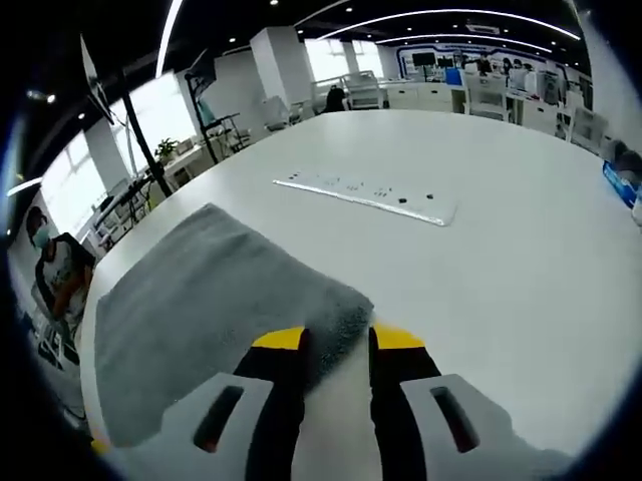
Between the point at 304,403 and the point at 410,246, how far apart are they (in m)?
0.153

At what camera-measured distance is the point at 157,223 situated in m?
0.404

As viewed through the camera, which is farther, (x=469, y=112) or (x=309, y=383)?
(x=469, y=112)

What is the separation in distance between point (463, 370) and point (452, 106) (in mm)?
2447

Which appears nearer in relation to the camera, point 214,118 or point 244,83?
point 214,118

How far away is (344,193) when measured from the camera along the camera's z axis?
275 mm

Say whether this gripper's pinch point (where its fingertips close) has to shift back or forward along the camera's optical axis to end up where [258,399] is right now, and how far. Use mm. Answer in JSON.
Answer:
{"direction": "back", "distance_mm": 78}

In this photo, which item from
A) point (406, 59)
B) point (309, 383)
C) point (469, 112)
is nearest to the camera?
point (309, 383)

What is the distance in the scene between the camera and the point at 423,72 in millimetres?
3875

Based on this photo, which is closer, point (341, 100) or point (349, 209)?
point (349, 209)

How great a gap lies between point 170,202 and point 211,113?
4.458 ft

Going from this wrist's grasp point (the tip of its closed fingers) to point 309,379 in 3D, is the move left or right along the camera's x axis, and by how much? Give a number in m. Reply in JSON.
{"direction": "left", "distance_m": 0.026}

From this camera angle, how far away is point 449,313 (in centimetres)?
12.5

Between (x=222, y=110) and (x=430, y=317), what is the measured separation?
498.4 cm

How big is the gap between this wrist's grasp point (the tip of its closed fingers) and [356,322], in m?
0.010

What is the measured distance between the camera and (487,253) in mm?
151

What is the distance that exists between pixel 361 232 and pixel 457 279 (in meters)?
0.103

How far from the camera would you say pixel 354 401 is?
9.7 centimetres

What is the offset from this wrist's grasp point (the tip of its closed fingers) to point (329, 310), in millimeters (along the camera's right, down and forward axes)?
(-13, -1, 17)

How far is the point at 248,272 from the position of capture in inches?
7.88

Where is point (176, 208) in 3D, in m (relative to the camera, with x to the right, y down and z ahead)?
(-0.401, -0.065, 0.437)

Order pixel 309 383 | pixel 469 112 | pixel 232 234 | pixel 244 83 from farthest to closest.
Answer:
pixel 244 83 > pixel 469 112 > pixel 232 234 > pixel 309 383

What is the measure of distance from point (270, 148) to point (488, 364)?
67.4 cm

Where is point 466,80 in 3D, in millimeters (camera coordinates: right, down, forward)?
(1418, -1616, 1440)

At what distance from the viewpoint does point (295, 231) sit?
0.236 meters

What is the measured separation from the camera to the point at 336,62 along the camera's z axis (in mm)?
4420

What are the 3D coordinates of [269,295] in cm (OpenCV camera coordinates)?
(-5.4, 5.2, 17.2)
